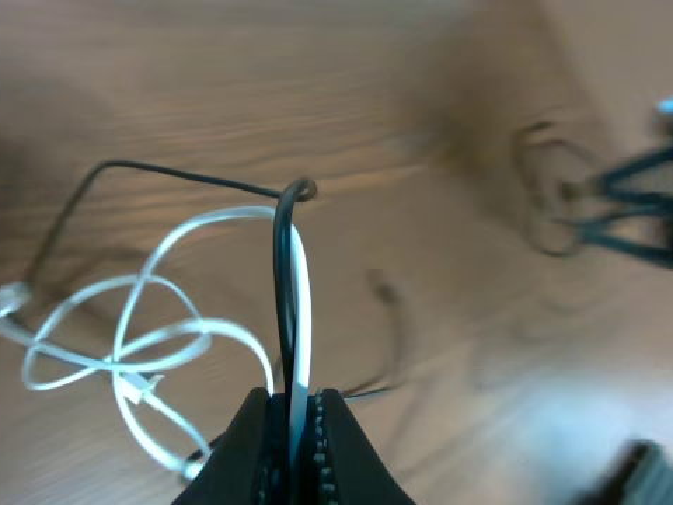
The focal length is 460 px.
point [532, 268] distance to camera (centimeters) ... 57
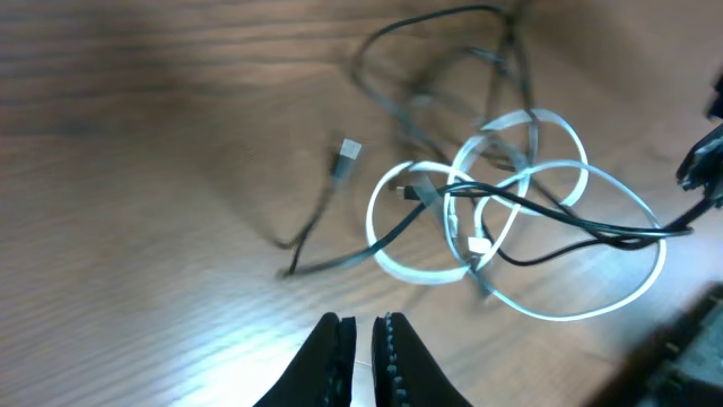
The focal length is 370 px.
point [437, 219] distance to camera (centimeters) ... 31
